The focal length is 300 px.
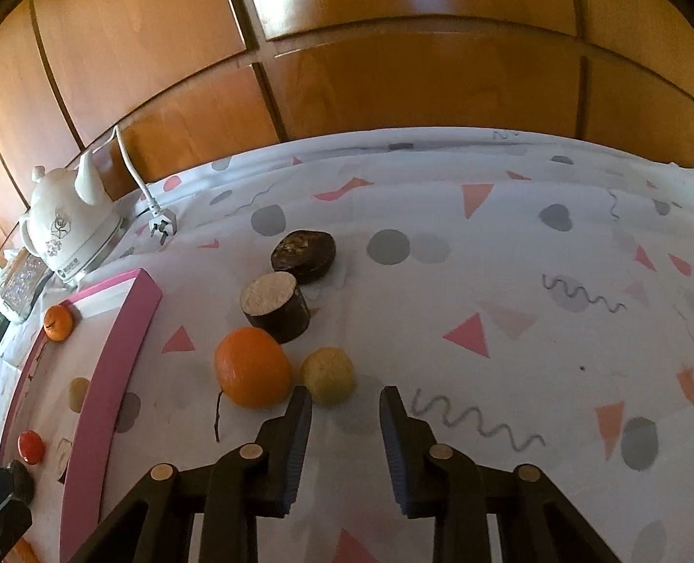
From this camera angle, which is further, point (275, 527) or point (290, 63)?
point (290, 63)

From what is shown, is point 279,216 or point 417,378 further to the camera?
point 279,216

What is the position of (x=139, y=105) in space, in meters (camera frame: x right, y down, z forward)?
(-0.299, -0.271, 0.302)

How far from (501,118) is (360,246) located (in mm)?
261

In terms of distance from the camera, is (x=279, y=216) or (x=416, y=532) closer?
(x=416, y=532)

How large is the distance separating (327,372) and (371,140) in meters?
0.285

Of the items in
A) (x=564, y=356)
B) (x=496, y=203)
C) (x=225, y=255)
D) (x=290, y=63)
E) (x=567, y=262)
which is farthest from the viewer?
(x=290, y=63)

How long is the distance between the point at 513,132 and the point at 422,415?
1.068 ft

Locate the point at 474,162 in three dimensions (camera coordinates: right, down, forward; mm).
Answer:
(130, -125, 270)

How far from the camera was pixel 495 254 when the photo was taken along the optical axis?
0.185m

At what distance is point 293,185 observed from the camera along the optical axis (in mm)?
295

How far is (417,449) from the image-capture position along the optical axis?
7.6 cm

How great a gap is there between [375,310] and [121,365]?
0.176 meters

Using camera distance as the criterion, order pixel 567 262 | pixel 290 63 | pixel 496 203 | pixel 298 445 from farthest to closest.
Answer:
pixel 290 63 > pixel 496 203 > pixel 567 262 > pixel 298 445

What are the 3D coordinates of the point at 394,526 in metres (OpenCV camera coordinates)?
(0.020, 0.098, 0.089)

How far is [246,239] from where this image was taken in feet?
0.775

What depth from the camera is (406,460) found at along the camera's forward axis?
0.072 m

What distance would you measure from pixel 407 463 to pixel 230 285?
0.175 m

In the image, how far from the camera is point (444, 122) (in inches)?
12.14

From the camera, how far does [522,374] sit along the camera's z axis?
126 mm

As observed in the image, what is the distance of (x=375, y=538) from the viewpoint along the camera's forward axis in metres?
0.086

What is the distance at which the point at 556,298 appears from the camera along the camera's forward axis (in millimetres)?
152

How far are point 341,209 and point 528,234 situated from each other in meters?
0.143
